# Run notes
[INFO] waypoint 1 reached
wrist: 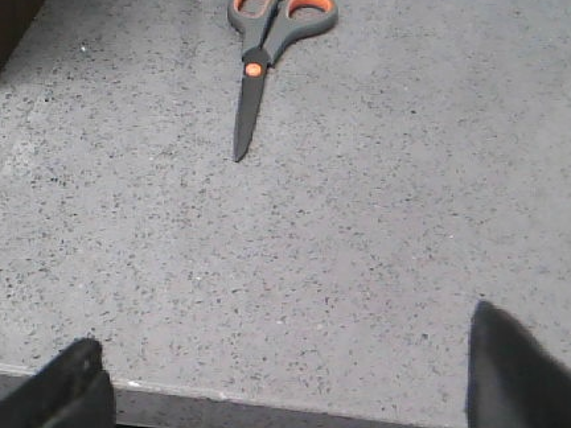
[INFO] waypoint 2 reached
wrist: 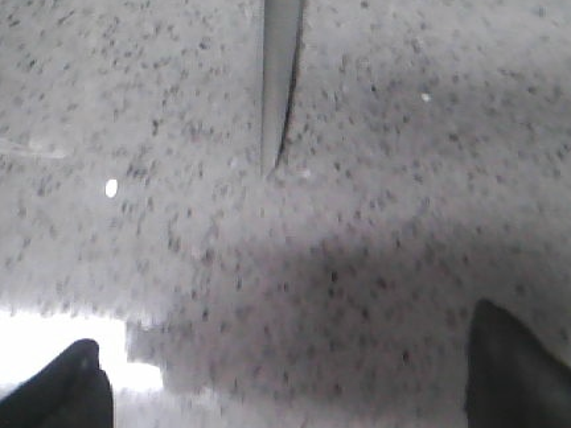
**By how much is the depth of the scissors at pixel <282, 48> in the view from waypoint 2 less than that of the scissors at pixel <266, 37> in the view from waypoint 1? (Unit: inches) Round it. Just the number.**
9

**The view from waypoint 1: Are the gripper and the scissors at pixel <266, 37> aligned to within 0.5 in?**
no

